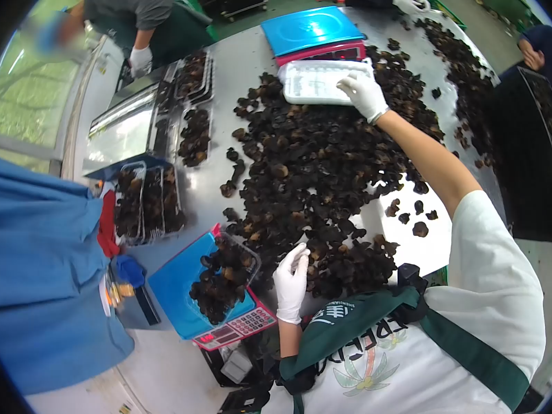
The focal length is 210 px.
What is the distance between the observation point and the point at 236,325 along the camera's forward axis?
1.719ft

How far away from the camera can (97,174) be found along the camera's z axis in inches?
30.62

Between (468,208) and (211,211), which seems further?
(211,211)

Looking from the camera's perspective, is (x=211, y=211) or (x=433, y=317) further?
(x=211, y=211)

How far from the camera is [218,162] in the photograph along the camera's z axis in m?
0.617

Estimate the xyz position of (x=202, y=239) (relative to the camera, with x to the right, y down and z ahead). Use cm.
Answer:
(-18.3, 7.9, 49.9)

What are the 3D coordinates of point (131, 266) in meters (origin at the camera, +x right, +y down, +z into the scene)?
(-0.589, 0.238, 0.686)

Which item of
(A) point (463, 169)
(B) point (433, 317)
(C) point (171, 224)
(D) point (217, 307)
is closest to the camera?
(B) point (433, 317)

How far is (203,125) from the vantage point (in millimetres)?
628

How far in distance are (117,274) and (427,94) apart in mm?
1383

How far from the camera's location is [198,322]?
0.503m

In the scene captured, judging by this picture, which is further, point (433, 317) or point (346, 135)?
point (346, 135)

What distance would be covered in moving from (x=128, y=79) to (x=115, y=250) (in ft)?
4.169

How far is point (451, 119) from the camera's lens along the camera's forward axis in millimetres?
485

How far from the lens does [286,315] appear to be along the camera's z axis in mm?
357

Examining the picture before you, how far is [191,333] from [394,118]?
2.421 ft

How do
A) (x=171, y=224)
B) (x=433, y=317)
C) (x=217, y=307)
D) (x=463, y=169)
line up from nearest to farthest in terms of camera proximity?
(x=433, y=317)
(x=463, y=169)
(x=217, y=307)
(x=171, y=224)

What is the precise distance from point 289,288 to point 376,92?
42.8cm

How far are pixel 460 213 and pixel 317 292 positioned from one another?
0.409m

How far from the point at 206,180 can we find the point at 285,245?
316mm

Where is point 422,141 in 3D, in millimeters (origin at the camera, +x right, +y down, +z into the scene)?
(247, -114, 285)

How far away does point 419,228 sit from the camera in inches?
19.41

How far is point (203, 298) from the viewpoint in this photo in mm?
470
